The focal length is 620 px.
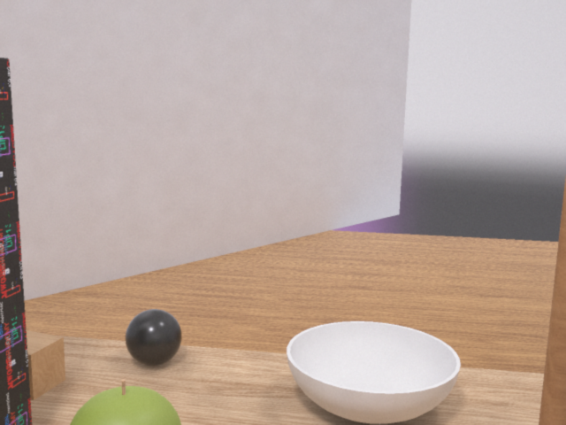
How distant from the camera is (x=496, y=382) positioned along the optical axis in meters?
0.617

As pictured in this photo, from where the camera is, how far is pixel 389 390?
587mm

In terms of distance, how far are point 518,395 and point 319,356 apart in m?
0.191

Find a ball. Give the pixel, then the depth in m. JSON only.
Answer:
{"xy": [153, 337], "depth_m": 0.609}

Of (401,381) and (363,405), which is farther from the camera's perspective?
(401,381)

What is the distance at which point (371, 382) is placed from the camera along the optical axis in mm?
601

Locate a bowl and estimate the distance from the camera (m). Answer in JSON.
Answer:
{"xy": [372, 369], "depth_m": 0.616}

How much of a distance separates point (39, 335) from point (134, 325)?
0.292 feet

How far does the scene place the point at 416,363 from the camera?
0.603 m

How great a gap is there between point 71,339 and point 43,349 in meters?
0.132

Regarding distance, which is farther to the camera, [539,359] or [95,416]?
[539,359]

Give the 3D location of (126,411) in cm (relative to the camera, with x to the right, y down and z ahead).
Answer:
(-10.1, 12.9, 40.5)

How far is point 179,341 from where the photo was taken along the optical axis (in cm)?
63.1

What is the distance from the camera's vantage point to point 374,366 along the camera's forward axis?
2.029 feet

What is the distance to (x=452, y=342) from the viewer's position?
2.755 meters

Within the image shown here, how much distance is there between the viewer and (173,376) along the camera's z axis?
613 mm

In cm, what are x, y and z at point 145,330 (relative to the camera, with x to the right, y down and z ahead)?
(-13.5, 11.6, 61.1)

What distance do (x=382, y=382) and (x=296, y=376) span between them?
0.369ft

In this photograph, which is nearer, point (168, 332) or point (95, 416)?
point (95, 416)
